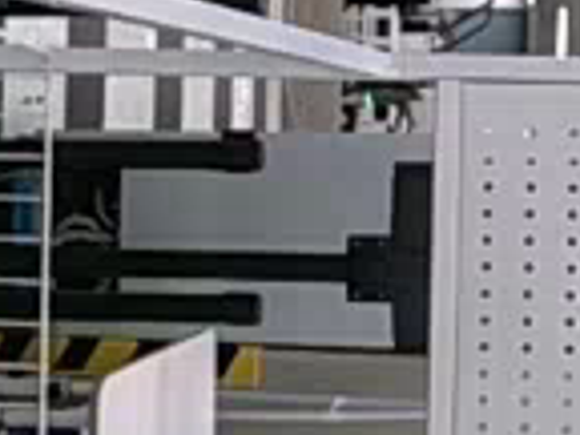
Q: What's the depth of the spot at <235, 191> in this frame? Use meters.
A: roughly 2.304 meters
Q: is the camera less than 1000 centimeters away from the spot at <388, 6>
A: yes
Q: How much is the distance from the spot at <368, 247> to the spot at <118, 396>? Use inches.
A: roughly 18.1 inches
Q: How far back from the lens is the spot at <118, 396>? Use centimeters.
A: roughly 129.5 centimeters
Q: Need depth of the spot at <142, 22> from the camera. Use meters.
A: roughly 0.397 meters
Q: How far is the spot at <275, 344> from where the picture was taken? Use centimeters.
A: roughly 227.8 centimeters
